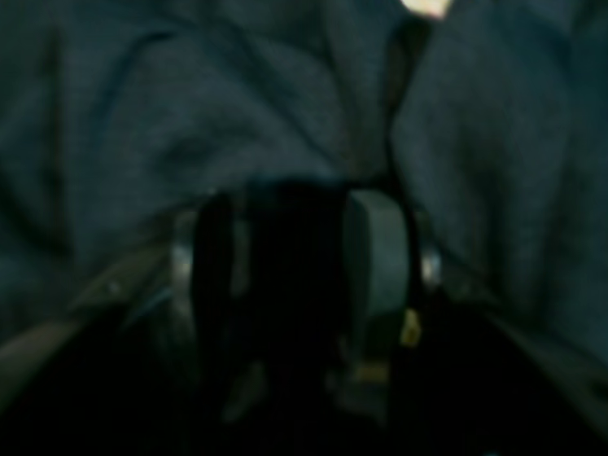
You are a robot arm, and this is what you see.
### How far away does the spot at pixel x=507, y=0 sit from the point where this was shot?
132 millimetres.

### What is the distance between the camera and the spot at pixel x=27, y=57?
135 millimetres.

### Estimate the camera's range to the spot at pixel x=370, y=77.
128 millimetres.

